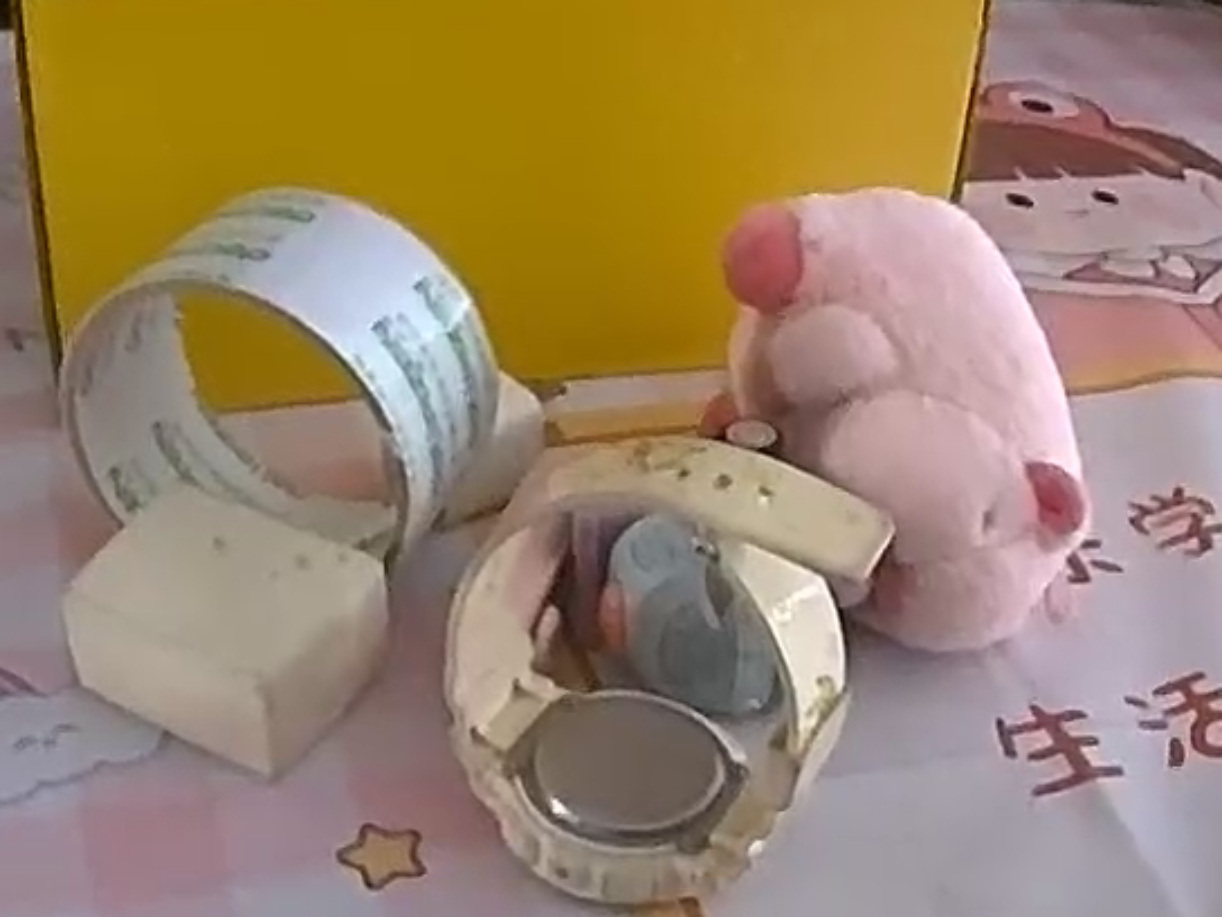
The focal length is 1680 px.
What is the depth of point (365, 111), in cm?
37.5
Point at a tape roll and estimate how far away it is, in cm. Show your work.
Pixel: (338, 268)
Opposite edges: (72, 337), (498, 392)
Size in pixels = √((498 − 72)² + (392 − 337)²) = 430 px
True size ≈ 9.0 cm
Distance from the camera = focal length × true size / size in pixels = 1680 × 9.0 / 430 = 35.2 cm
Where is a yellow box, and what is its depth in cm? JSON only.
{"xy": [562, 23], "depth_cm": 36.6}
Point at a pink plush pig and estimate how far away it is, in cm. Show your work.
Pixel: (888, 338)
Opposite edges: (784, 202), (1041, 598)
Size in pixels = √((1041 − 784)² + (598 − 202)²) = 472 px
True size ≈ 9.9 cm
Distance from the camera = focal length × true size / size in pixels = 1680 × 9.9 / 472 = 35.2 cm
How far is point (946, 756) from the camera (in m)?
0.329
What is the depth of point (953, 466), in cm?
32.2
